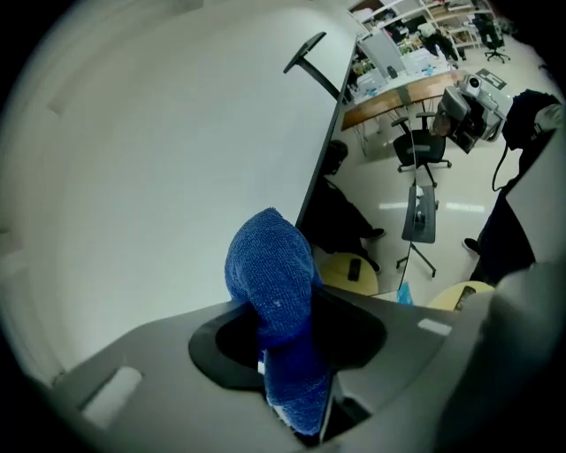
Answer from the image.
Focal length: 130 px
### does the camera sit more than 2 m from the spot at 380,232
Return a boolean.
false

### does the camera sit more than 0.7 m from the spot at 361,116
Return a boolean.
true

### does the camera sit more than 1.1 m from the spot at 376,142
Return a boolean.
true

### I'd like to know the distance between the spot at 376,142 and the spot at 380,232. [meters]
1.7 m

